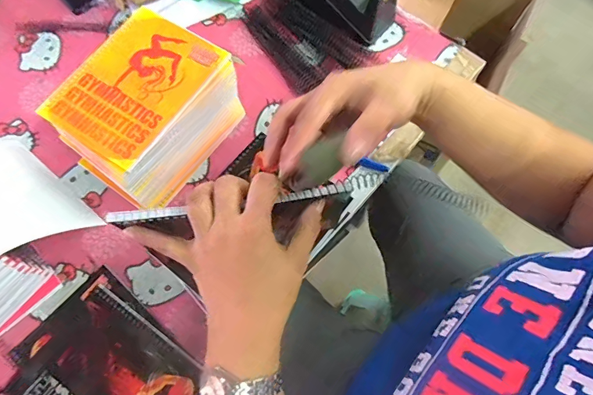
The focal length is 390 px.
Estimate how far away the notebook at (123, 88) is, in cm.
50.0
